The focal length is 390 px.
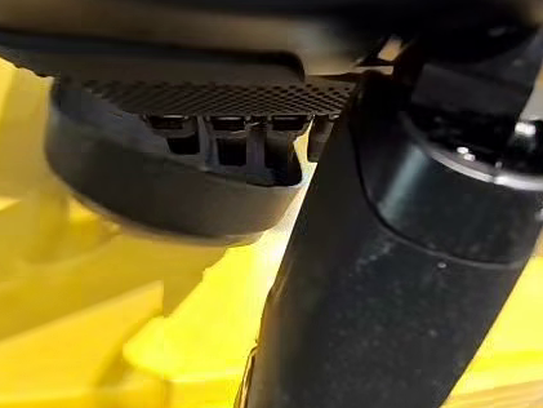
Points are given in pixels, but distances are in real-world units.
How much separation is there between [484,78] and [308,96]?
0.032m

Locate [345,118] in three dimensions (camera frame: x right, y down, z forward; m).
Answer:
(0.013, -0.015, 0.066)

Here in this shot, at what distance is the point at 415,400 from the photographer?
0.236 ft

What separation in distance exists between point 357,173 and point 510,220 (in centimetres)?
2.3

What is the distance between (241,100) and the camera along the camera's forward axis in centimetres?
8.2

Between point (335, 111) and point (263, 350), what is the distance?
0.054m

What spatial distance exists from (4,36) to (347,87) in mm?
58

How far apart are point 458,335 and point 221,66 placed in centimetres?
5.9

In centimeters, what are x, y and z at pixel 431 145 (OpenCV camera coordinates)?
(2.3, -0.8, 5.6)

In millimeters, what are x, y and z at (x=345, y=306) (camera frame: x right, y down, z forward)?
(13, 18, 68)

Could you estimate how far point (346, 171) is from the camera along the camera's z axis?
6.5cm

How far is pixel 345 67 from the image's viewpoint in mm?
63

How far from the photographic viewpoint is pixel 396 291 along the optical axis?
2.51 inches

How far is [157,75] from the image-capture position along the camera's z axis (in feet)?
0.218

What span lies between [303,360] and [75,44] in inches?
2.67

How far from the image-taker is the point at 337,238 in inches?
2.63

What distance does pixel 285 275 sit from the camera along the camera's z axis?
78 millimetres

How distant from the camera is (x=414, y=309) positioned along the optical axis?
64mm
